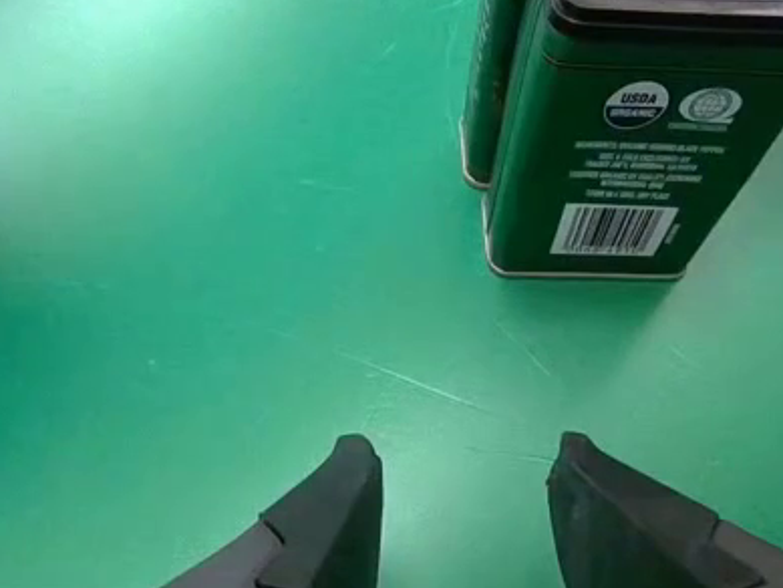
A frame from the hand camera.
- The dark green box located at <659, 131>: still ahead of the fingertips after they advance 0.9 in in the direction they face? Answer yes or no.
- Yes
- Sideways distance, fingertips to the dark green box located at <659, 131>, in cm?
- 4.6 cm right or so.
